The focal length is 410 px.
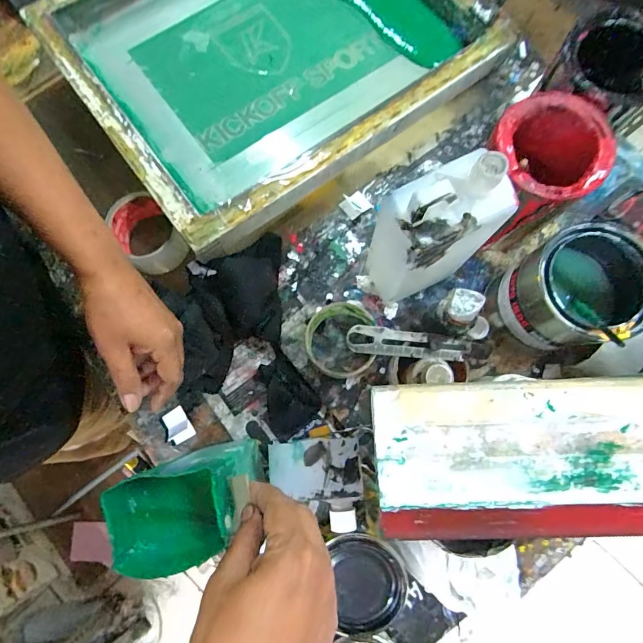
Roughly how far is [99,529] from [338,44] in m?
1.42

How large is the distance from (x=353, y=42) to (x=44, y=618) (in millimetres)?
1624

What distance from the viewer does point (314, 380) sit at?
0.49 meters

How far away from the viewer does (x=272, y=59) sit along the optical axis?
56.2 centimetres

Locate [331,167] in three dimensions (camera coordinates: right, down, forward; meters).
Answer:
(0.013, -0.185, 0.489)

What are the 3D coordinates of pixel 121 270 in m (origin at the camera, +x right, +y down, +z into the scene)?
(-0.187, -0.047, 0.380)

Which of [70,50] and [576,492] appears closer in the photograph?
[576,492]

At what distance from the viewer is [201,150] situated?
0.52 metres

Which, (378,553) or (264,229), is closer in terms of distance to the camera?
(378,553)

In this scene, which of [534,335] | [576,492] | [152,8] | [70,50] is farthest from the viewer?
[152,8]

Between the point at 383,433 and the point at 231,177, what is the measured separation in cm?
36.6

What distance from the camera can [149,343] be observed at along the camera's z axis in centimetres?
39.0

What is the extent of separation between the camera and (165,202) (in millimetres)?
461

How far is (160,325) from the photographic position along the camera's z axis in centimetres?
39.3

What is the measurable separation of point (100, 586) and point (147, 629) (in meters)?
0.20

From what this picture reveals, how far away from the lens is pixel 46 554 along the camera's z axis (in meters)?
1.23

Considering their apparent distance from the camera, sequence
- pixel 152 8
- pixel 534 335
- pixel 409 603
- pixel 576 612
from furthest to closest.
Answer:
pixel 576 612 → pixel 152 8 → pixel 409 603 → pixel 534 335

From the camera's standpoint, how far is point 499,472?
1.019ft

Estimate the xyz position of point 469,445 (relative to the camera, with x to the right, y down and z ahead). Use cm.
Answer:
(11.6, 9.7, 31.9)

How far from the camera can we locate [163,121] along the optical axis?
533 millimetres

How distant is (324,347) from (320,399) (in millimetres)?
63

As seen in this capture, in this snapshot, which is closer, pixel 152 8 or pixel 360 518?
pixel 360 518

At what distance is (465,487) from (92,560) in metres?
1.37
